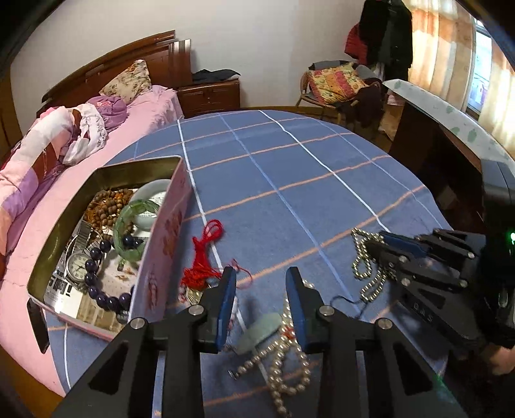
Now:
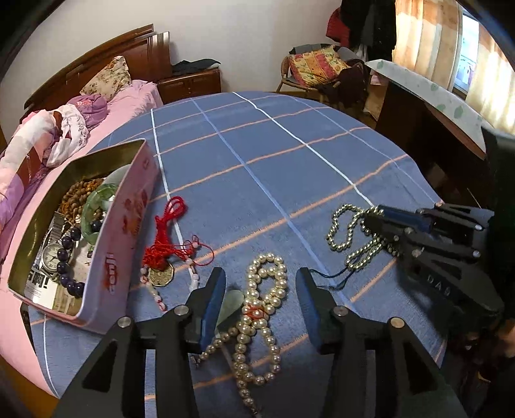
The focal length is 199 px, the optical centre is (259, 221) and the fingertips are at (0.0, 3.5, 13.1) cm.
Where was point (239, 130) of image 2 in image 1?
[269, 153]
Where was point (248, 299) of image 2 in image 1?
[284, 320]
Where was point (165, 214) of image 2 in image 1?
[204, 236]
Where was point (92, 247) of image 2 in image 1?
[123, 261]
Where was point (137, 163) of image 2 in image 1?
[175, 182]
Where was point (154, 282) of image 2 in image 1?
[192, 301]
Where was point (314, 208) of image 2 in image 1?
[342, 238]
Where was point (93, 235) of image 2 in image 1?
[130, 252]
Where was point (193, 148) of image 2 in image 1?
[225, 168]
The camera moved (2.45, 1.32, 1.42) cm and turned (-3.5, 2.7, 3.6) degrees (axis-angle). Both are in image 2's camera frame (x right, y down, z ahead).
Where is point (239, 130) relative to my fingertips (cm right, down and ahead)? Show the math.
In image 1: (269, 153)
Lens distortion: too large to triangulate
Estimated depth ≈ 27.1 cm
Right of the camera ≈ -2.9 cm
Down from the camera ≈ -13.6 cm
Offset = (right, down, depth) - fingertips = (-2.9, -13.6, 27.1) - (0.0, 3.5, 13.1) = (-2.9, -17.1, 14.0) cm
Between the fingers? no
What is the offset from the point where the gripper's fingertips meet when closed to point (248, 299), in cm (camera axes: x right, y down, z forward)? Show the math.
In image 1: (284, 320)
Lens distortion: too large to triangulate
Estimated depth ≈ 12.5 cm
Right of the camera ≈ -0.7 cm
Down from the camera ≈ 5.1 cm
Offset = (right, down, depth) - fingertips = (-0.7, 5.1, 12.5) - (0.0, 3.5, 13.1) = (-0.7, 1.6, -0.6) cm
Between the fingers? maybe
